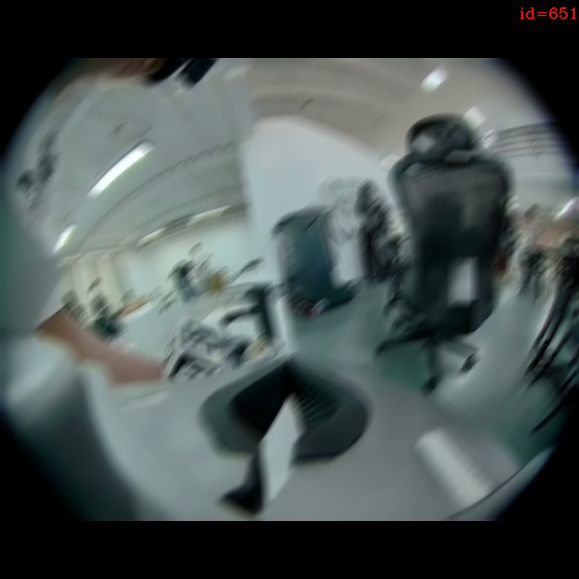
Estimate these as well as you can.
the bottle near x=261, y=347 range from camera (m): 0.23
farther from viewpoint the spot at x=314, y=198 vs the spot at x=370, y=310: spot at x=314, y=198
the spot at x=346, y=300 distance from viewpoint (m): 1.60
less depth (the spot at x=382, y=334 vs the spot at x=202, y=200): spot at x=382, y=334
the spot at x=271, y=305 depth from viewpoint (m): 0.62
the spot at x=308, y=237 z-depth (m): 1.21
